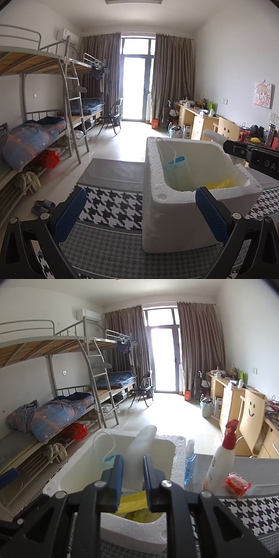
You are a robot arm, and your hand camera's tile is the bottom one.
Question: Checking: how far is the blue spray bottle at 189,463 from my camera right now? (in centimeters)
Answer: 27.8 cm

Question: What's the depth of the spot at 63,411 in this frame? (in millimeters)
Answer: 1188 mm

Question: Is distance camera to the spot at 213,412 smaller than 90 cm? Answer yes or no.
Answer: no

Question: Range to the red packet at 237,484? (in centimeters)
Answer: 23.5 cm

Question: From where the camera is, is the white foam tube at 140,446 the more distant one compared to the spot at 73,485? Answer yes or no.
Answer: no

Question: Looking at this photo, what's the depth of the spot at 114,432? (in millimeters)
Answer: 246 mm

